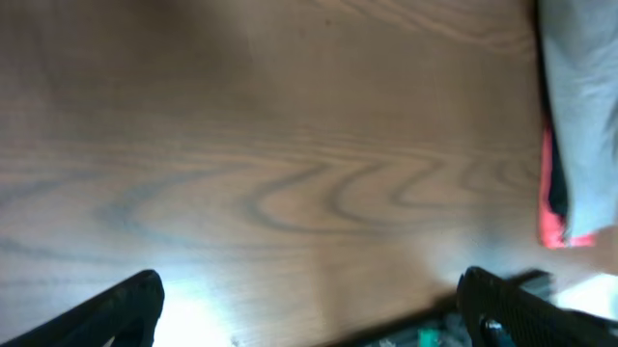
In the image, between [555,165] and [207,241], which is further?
[555,165]

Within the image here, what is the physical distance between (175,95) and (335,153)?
0.18 metres

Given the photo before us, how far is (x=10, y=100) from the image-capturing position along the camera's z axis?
0.733ft

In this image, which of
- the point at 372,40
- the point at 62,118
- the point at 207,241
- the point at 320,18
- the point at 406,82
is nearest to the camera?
the point at 62,118

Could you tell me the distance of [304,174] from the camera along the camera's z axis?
34.7 cm

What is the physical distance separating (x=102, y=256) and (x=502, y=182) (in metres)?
0.59

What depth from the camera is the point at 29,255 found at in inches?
9.04

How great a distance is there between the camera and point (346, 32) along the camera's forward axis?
37.1cm

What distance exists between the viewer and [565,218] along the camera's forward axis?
24.39 inches

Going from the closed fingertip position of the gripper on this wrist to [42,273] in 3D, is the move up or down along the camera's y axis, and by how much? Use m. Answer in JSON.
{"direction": "down", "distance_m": 0.041}

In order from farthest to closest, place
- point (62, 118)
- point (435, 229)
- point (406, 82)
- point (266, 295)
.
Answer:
point (435, 229) > point (406, 82) > point (266, 295) > point (62, 118)

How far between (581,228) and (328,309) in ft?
1.98

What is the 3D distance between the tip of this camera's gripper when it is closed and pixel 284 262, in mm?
249

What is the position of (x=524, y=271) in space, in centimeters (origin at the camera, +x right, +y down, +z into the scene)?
(40.6, 18.5, 59.0)

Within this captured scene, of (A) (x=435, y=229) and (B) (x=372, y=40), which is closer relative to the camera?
(B) (x=372, y=40)

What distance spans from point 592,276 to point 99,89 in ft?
3.40

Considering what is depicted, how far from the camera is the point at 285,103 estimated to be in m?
0.33

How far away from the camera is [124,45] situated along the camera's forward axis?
0.26 m

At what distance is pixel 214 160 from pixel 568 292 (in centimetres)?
81.2

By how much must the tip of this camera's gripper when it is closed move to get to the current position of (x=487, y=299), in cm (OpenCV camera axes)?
(4.6, -0.2, -1.6)

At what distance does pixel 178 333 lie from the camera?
0.925 ft

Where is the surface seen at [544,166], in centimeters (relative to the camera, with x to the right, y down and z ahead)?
(46.5, -1.6, 61.9)

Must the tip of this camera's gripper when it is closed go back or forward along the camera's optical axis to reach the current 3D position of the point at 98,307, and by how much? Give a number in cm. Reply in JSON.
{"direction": "back", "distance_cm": 2.6}

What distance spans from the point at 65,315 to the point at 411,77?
0.44m

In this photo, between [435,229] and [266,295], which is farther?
[435,229]

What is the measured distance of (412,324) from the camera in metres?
0.42

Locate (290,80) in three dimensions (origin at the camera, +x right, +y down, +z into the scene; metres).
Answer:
(-0.022, -0.100, 0.336)
